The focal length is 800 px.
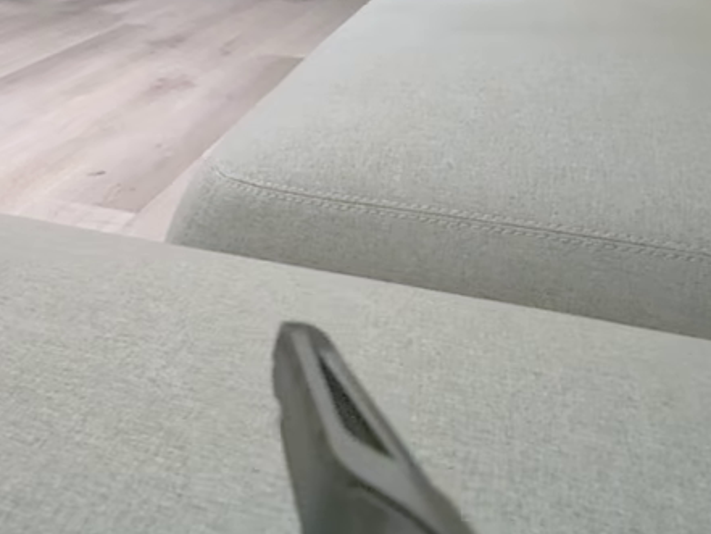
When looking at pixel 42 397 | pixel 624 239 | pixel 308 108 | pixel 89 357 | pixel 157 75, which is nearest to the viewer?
pixel 42 397

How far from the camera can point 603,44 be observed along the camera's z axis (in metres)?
0.935

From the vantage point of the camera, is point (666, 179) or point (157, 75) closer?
point (666, 179)

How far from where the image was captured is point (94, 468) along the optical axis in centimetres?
22.6

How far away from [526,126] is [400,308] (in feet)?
1.123

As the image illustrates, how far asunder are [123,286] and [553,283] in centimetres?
31.7

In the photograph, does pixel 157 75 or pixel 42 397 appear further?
pixel 157 75

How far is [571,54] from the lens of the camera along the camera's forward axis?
2.885 feet

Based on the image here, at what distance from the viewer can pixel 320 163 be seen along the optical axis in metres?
0.609

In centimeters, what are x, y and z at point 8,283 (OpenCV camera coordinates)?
(-14.9, 0.7, 32.6)

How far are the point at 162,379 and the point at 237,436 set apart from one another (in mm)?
39

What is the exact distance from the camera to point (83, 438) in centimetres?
23.7

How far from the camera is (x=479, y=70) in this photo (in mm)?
788

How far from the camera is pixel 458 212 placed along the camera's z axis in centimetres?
58.0

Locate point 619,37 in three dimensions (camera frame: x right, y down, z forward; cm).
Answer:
(26.9, -24.4, 97.4)

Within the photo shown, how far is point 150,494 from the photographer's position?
0.221 metres

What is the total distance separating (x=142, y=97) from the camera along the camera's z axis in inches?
77.07

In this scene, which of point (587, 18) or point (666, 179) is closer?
point (666, 179)

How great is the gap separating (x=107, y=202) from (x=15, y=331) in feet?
3.683

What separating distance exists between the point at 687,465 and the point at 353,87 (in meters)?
0.521

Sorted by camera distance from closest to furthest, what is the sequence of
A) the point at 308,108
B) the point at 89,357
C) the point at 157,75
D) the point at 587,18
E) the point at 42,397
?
the point at 42,397
the point at 89,357
the point at 308,108
the point at 587,18
the point at 157,75

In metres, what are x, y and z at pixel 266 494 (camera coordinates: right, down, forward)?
(-0.025, 0.065, 0.230)

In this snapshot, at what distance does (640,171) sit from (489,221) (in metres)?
0.112
